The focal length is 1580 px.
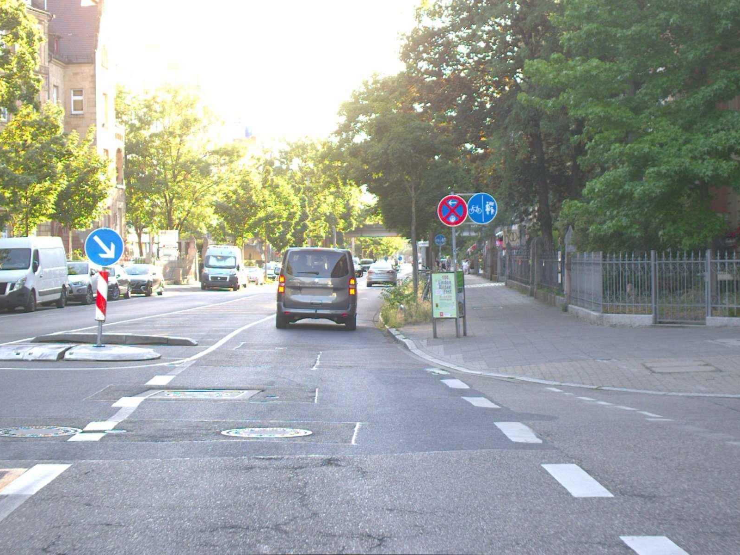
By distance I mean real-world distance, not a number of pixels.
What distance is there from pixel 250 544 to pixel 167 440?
4.85m

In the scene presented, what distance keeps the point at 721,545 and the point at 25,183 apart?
48652mm

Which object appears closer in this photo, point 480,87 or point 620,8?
point 620,8

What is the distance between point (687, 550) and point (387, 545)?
158 centimetres

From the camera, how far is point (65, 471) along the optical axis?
11345mm

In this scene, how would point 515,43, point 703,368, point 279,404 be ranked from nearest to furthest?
point 279,404
point 703,368
point 515,43

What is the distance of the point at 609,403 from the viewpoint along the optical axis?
55.9ft

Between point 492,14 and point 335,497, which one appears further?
point 492,14

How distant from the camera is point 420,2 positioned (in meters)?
50.0

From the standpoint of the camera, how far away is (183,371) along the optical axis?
21270 mm

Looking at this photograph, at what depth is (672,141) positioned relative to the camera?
107 feet

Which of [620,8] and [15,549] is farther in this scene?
[620,8]

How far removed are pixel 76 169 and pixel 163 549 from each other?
62134mm

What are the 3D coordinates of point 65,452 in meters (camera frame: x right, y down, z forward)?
(-2.41, 1.37, 12.52)

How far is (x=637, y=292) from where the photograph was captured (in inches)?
1447

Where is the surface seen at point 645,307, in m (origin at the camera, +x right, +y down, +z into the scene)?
(5.80, 0.63, 33.40)

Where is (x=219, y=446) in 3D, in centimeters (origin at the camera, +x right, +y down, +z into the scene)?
(-121, 135, 1275)

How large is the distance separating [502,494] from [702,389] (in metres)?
9.01

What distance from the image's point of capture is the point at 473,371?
888 inches

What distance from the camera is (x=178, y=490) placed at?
1035 cm

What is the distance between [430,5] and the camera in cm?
4550

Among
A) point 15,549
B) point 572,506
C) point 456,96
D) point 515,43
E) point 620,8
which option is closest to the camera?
point 15,549

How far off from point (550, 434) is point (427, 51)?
3422 centimetres
